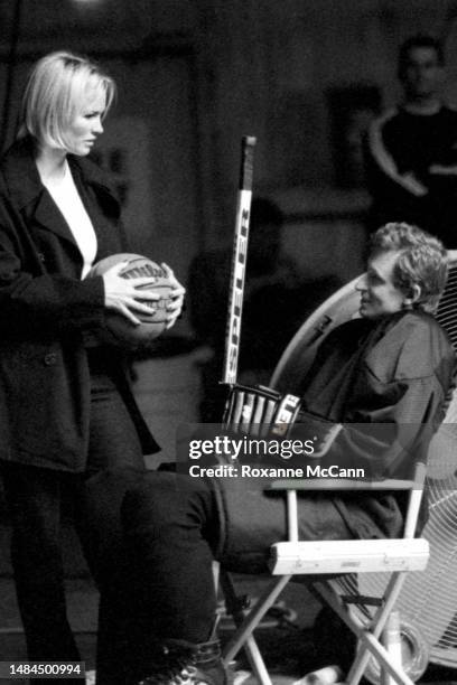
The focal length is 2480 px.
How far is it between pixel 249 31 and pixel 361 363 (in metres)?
2.46

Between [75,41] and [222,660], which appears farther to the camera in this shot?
[75,41]

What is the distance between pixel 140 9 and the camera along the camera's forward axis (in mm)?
8914

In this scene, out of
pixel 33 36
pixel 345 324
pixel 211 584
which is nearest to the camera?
pixel 211 584

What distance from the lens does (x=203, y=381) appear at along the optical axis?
30.2 ft

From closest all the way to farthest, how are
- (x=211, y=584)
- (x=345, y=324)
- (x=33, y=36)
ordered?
(x=211, y=584), (x=345, y=324), (x=33, y=36)

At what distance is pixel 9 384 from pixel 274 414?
2.41 ft

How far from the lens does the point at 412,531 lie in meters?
6.49

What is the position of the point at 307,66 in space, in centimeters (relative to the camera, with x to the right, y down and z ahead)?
(29, -100, 901)

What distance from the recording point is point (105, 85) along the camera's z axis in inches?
269

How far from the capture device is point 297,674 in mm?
7820

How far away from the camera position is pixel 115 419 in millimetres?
6988

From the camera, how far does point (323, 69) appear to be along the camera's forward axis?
903cm

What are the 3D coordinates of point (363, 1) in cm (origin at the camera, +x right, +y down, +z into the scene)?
(49, -124, 902)

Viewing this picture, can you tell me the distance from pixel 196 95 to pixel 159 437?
1.28 meters

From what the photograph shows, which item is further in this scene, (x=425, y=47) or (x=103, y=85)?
(x=425, y=47)

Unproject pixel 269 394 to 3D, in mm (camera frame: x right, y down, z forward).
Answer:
(111, 142, 6746)

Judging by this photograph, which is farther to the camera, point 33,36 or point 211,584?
point 33,36

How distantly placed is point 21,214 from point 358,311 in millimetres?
1333

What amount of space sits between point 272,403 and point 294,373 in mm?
1173

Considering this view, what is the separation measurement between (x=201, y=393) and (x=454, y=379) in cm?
213

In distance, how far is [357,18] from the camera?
29.6 feet

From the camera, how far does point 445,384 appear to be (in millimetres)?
6652
